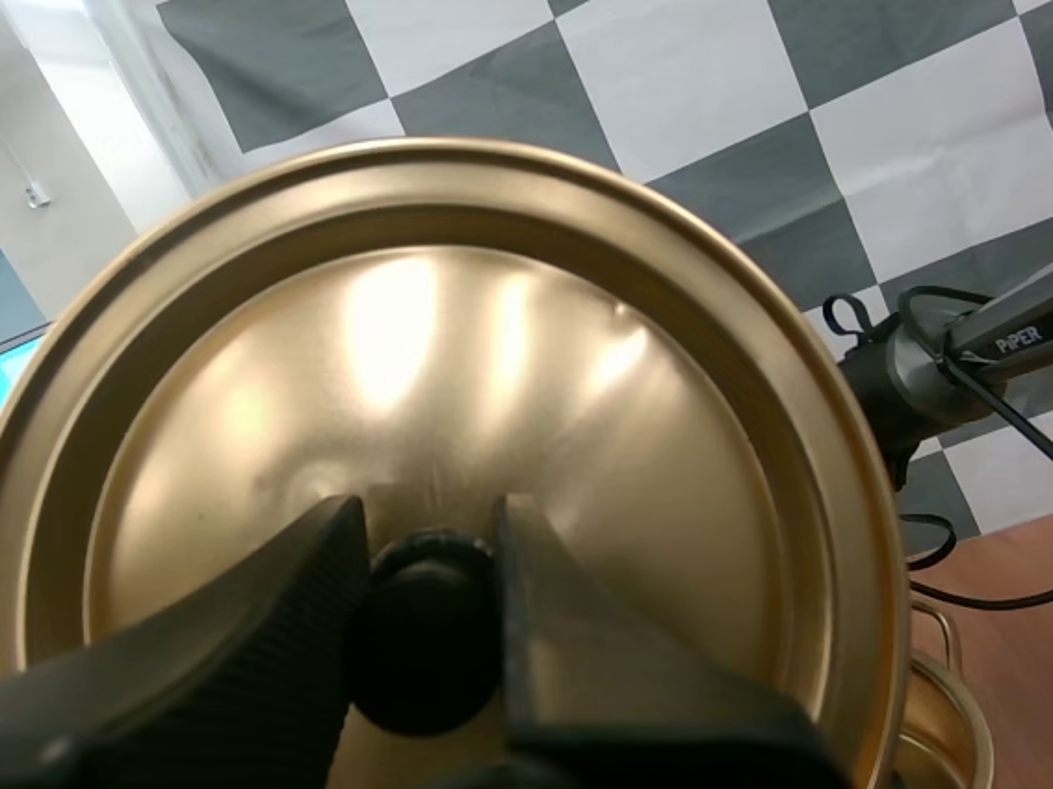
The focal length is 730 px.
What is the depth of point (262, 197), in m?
0.14
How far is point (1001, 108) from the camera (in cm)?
55.7
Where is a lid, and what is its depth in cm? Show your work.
Pixel: (428, 329)
Endpoints: (15, 390), (888, 486)
Apparent size = √((888 - 15)² + (486 - 390)²) = 878 px
Physical size ≈ 16.6 cm
Distance from the camera = focal length × physical size / apparent size = 730 × 16.6 / 878 = 13.8 cm
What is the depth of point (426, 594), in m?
0.11
